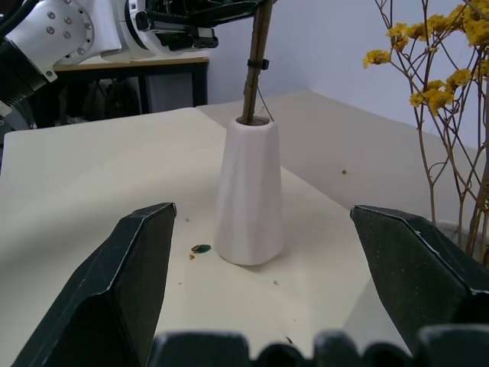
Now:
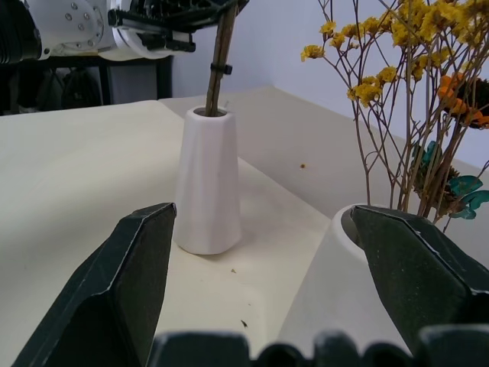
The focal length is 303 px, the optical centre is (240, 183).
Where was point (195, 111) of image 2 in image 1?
[237, 119]
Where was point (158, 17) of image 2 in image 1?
moved
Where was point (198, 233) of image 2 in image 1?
[240, 244]
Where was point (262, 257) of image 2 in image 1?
[306, 269]
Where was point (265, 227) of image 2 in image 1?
[308, 237]
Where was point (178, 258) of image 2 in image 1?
[218, 268]
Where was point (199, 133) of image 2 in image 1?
[242, 141]
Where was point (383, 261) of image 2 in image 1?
on the gripper
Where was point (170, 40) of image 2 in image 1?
moved
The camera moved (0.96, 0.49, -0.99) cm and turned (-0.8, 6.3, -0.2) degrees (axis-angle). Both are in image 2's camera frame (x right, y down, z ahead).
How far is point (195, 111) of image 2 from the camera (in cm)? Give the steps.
In image 1: (237, 119)
Lens distortion: small
With the camera's turn undone = (237, 119) rotated by (0.8, -6.3, 0.2) degrees = (204, 114)
Disparity in x = 204 - 195 = 9 px, too small to triangulate
Estimated depth: about 28.3 cm
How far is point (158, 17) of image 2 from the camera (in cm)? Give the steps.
In image 1: it moved, so can't triangulate
Estimated depth: about 25.5 cm
